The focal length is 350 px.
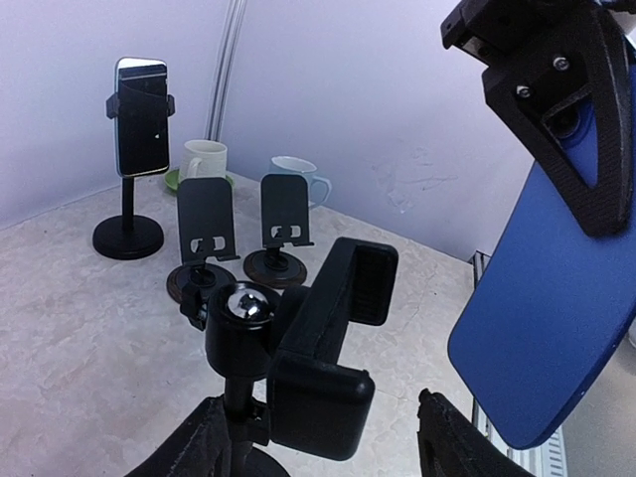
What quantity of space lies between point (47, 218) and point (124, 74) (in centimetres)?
30.7

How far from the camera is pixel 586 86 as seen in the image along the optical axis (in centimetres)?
9.5

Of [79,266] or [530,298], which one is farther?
[79,266]

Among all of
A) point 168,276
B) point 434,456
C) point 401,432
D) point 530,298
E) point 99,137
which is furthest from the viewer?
point 99,137

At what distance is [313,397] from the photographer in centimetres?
7.7

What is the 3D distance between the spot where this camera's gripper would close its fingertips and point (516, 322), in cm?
7.9

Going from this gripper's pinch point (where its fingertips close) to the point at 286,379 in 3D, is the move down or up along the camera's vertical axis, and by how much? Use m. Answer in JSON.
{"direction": "up", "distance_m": 0.018}

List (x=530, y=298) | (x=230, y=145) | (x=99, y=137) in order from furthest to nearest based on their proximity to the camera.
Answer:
(x=230, y=145) > (x=99, y=137) > (x=530, y=298)

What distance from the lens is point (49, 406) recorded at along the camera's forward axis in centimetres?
22.2

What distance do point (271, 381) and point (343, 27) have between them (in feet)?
2.63

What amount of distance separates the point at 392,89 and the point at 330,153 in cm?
20.9

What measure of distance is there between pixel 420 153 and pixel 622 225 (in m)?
0.70

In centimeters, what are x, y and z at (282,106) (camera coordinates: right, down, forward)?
(-8.9, -32.2, 81.3)

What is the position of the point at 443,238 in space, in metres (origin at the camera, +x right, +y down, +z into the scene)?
(0.290, 0.000, 0.784)

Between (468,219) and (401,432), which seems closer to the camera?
(401,432)

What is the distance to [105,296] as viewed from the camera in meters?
0.37

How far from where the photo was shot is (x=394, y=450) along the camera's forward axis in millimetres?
285

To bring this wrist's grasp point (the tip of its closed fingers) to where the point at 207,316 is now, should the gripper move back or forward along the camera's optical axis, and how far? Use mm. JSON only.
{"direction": "forward", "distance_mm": 18}

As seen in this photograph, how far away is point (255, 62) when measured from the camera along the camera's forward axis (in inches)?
31.33

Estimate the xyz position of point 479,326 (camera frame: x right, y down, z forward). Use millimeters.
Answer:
(68, 37, 136)

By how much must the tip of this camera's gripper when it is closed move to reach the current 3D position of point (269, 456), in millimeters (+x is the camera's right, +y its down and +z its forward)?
(-42, 128, 156)

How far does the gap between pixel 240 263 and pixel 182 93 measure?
48.7 centimetres

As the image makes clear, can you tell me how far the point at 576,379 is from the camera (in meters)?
0.08

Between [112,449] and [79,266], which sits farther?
[79,266]

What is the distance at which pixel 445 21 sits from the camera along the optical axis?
0.13m

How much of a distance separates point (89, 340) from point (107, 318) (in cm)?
3.9

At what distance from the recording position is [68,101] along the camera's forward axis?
0.47 m
